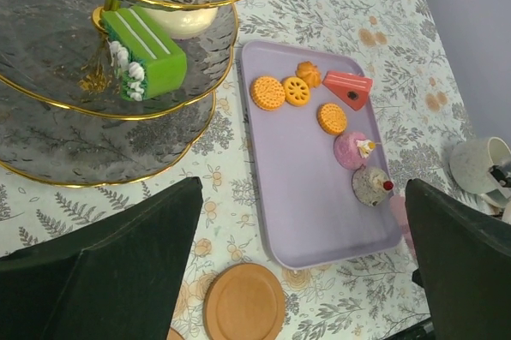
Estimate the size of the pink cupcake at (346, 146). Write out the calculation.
Actual size ~ 5.3 cm
Opposite edges: (334, 140), (368, 158)
Size in the image = sqrt((368 - 334)**2 + (158 - 140)**2) = 38 px
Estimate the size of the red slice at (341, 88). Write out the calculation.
Actual size ~ 6.9 cm
Opposite edges: (323, 84), (367, 95)
Size in the image = sqrt((367 - 323)**2 + (95 - 84)**2) = 45 px
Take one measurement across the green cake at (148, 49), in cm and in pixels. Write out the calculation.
Actual size ~ 4.7 cm
Opposite edges: (111, 58), (175, 44)
Size in the image = sqrt((175 - 111)**2 + (58 - 44)**2) = 66 px
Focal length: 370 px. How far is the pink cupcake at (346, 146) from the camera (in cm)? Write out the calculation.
Distance from the camera = focal length * actual size / size in the image = 370 * 5.3 / 38 = 51.6 cm
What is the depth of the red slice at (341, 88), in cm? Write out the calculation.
Distance from the camera = focal length * actual size / size in the image = 370 * 6.9 / 45 = 56.7 cm
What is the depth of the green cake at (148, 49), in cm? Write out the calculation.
Distance from the camera = focal length * actual size / size in the image = 370 * 4.7 / 66 = 26.3 cm
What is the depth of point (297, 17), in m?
0.592
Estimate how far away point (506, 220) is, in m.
0.358
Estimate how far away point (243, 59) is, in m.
0.499
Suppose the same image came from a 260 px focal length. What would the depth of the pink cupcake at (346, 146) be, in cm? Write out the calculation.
Distance from the camera = focal length * actual size / size in the image = 260 * 5.3 / 38 = 36.3 cm
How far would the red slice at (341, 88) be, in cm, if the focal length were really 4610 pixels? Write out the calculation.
Distance from the camera = focal length * actual size / size in the image = 4610 * 6.9 / 45 = 706.9 cm
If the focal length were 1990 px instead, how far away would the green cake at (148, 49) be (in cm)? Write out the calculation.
Distance from the camera = focal length * actual size / size in the image = 1990 * 4.7 / 66 = 141.7 cm
